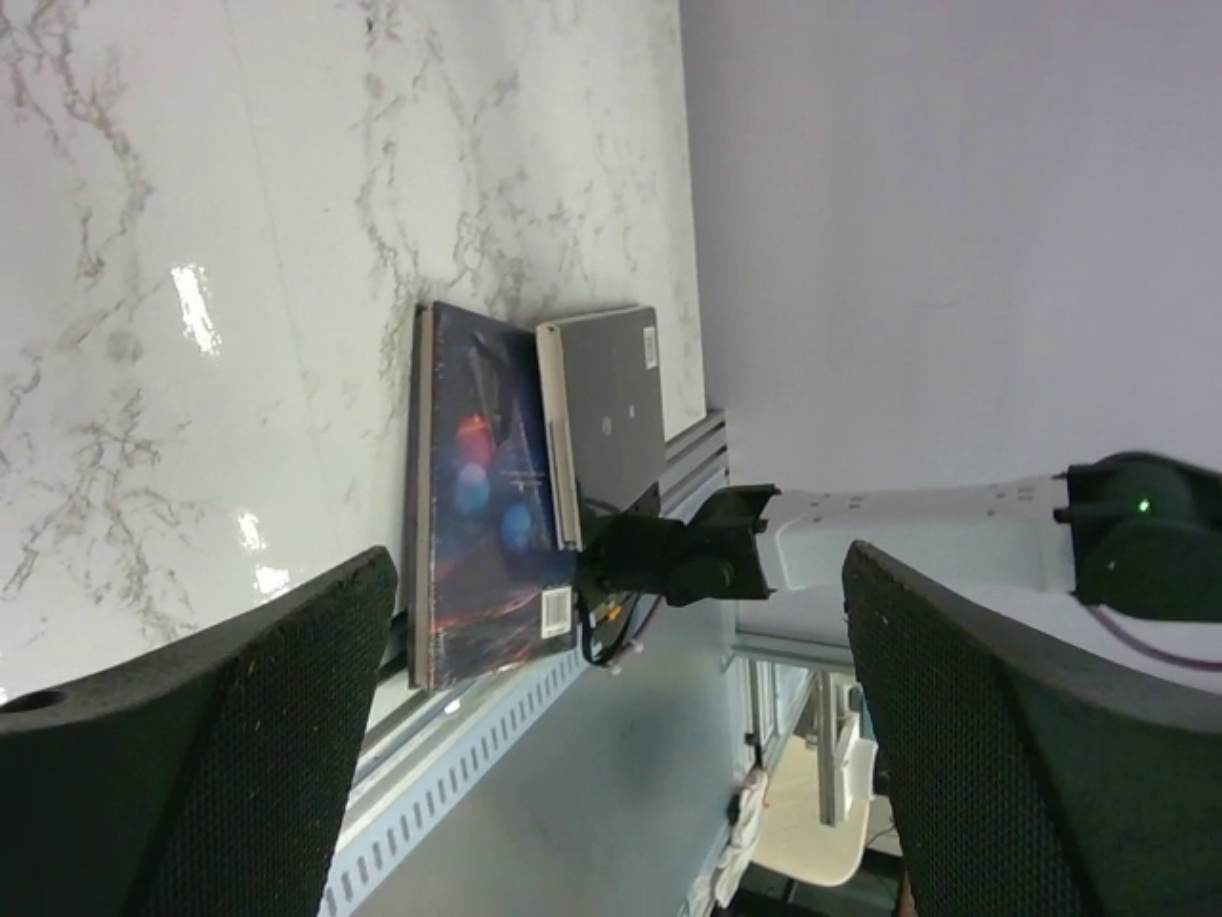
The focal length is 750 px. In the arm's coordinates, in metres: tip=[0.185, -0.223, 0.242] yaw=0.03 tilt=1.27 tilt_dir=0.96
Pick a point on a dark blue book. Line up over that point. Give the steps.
Dark blue book: at (489, 597)
Going straight down, the gripper lands at: (20, 514)
Gap right in the image ≈ 0.230 m
Gap up in the image ≈ -0.065 m
Image right, in the arm's axes = (cos(yaw), sin(yaw)) = (cos(0.03), sin(0.03)) = (1.000, 0.030)
Image up, in the arm's axes = (-sin(yaw), cos(yaw)) = (-0.030, 1.000)
Move = gap right × image right + gap up × image up = 0.230 × (1.000, 0.030) + (-0.065) × (-0.030, 1.000) = (0.232, -0.058) m
Goal = tip + move = (0.185, -0.223) + (0.232, -0.058) = (0.417, -0.281) m
Length of the move = √(0.232² + (-0.058)²) = 0.239 m
Lined up before the move (within 0.02 m)? 0.239 ≥ 0.02, so no
